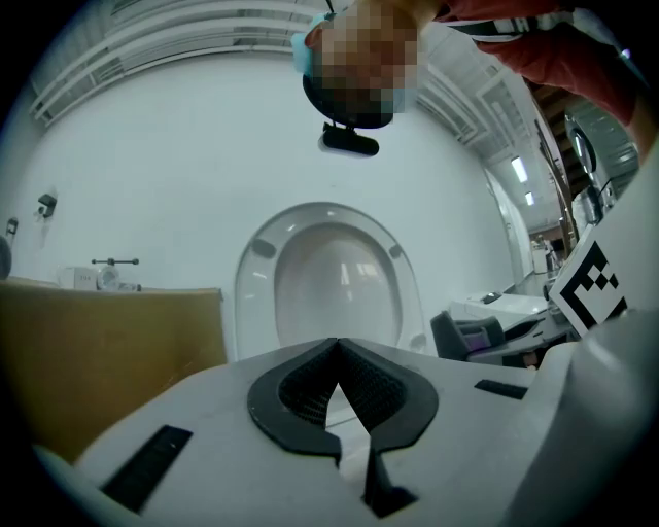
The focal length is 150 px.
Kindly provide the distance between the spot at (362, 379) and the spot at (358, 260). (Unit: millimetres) 242
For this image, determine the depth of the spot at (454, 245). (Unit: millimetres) 818
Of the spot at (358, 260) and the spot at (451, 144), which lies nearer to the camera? spot at (358, 260)
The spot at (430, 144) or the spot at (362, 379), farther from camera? spot at (430, 144)
